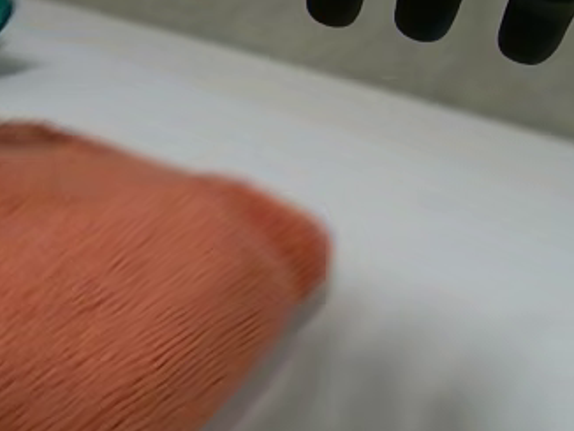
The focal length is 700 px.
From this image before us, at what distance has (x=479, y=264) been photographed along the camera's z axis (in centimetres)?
34.0

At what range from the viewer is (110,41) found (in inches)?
26.73

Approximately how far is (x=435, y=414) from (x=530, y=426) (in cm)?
3.2

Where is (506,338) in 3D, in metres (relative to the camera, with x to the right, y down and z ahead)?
(0.086, 0.049, 0.281)

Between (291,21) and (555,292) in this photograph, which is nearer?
(555,292)

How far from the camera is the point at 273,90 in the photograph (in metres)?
0.60

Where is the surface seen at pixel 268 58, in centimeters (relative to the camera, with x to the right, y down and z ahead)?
(-2.0, -15.9, 72.7)

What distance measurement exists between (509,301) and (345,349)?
9.4cm

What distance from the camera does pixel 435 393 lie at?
23.9cm

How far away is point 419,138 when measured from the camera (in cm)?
53.4

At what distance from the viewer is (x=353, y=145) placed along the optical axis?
1.601 ft

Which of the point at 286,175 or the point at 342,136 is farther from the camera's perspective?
the point at 342,136

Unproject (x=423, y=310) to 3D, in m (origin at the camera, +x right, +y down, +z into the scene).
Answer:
(0.055, 0.039, 0.290)

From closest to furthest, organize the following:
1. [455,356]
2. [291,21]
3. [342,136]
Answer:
[455,356] → [342,136] → [291,21]

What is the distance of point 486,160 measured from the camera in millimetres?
508

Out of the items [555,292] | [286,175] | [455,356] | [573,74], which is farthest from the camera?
[573,74]

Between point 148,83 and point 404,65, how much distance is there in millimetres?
244

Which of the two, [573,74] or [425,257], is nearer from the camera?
[425,257]

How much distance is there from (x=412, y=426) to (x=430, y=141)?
0.34 meters

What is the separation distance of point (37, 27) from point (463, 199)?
1.600 ft

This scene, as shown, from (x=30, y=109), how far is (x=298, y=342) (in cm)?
27.8

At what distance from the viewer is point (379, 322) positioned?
0.27 metres

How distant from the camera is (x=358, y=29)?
0.68m
